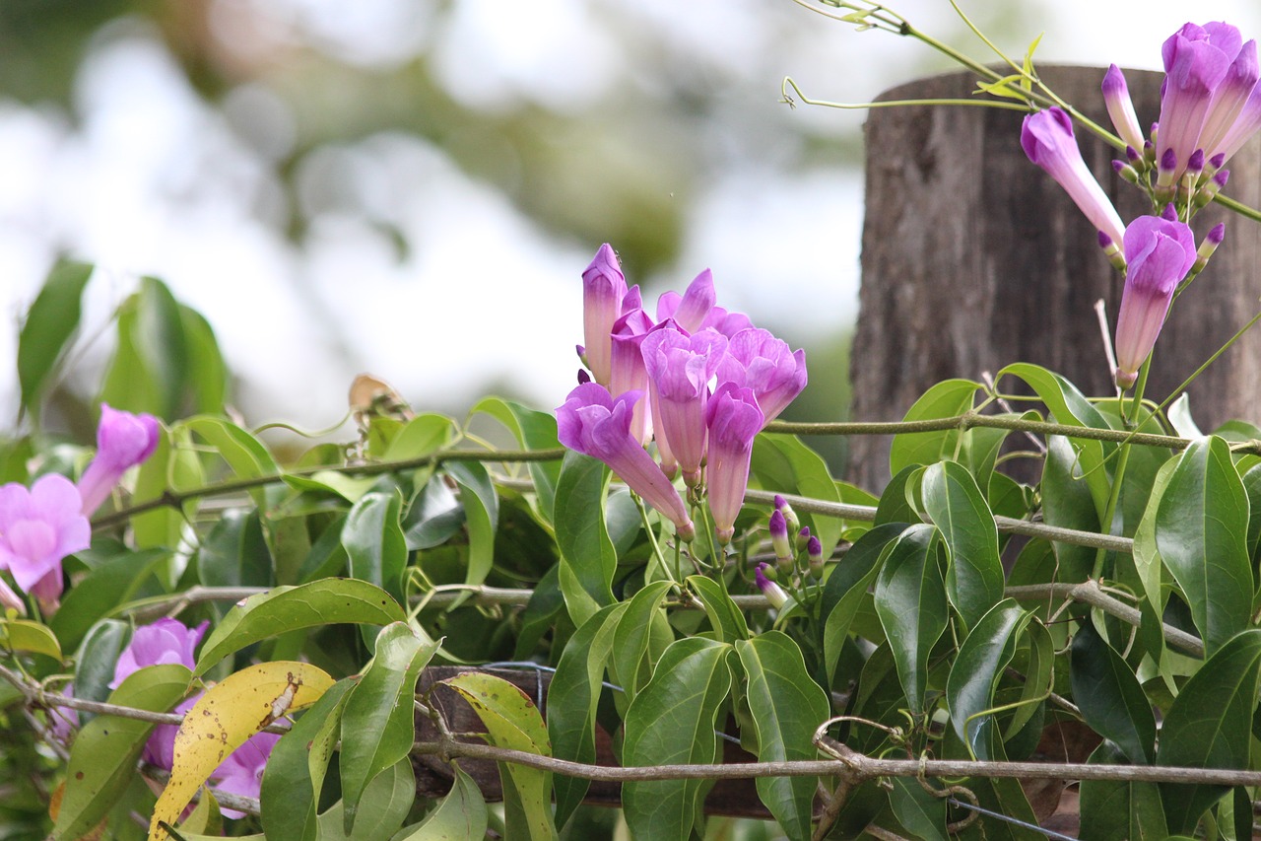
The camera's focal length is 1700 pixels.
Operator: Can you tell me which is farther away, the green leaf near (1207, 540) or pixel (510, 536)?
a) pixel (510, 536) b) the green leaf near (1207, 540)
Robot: a
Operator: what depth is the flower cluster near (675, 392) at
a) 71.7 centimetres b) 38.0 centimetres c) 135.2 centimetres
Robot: a
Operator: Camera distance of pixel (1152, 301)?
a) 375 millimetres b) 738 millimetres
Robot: b
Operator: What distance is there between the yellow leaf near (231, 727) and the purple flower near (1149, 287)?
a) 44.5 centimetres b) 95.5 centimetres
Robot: a
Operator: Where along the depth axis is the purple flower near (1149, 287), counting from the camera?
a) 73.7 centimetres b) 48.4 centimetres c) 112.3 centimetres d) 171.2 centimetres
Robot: a
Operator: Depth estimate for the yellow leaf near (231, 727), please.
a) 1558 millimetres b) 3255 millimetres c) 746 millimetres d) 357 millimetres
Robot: c
